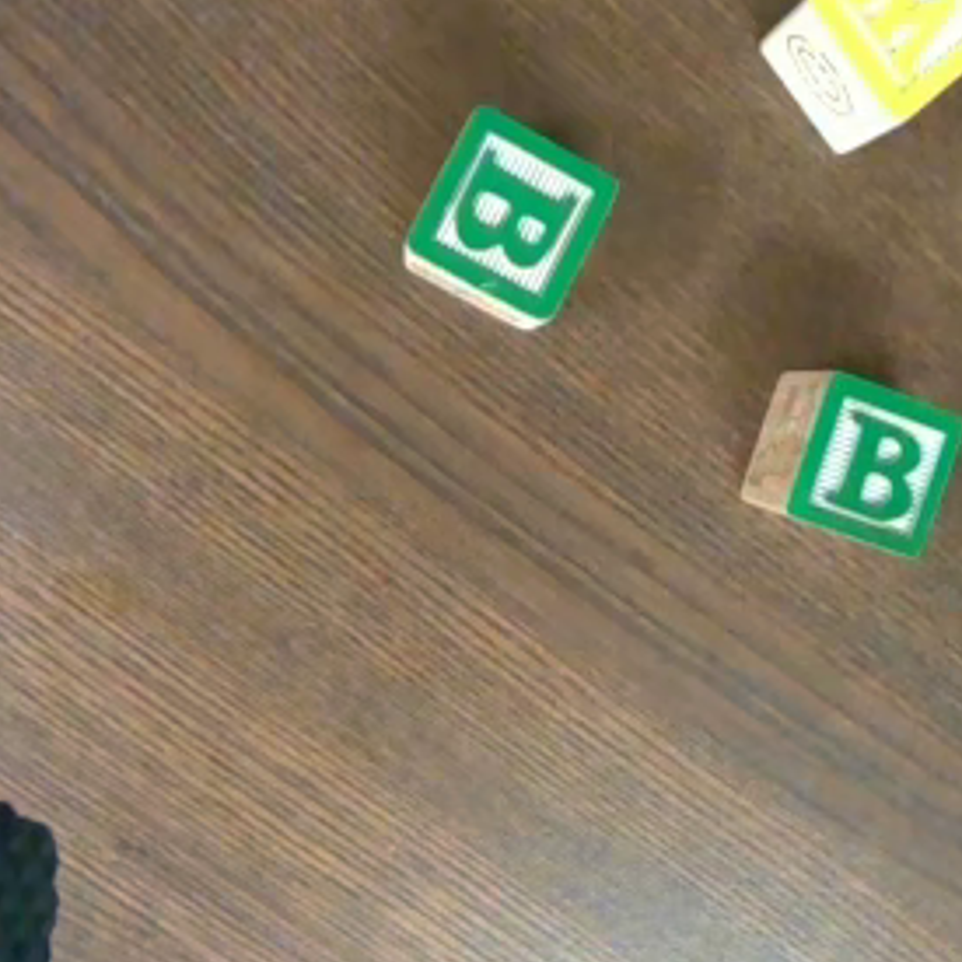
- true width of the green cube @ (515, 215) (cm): 3
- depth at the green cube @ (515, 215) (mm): 207
